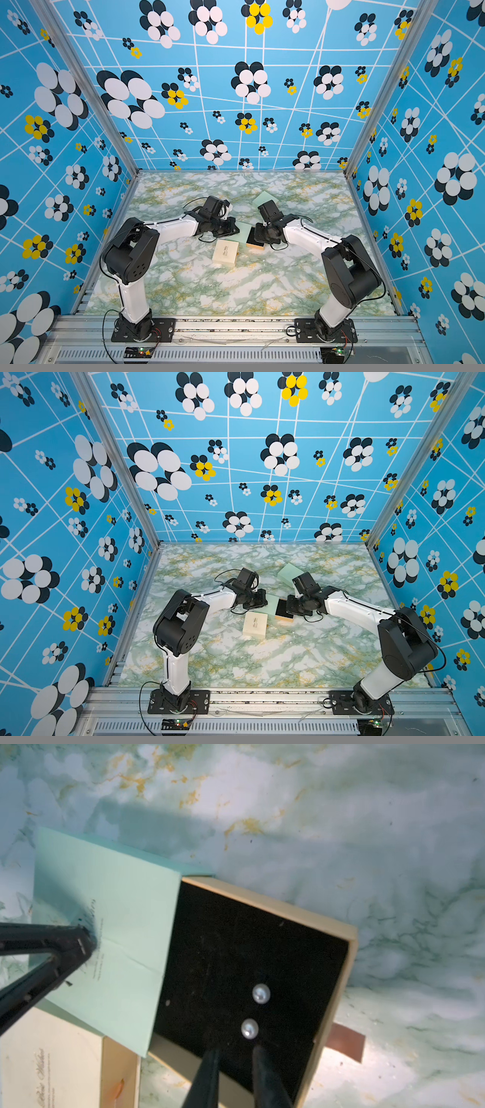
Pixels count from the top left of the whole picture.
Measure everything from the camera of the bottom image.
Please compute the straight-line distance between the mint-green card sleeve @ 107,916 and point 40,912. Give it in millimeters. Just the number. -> 51
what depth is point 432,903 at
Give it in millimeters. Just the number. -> 115
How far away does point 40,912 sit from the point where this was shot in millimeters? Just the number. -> 140
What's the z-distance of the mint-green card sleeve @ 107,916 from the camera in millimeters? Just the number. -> 126
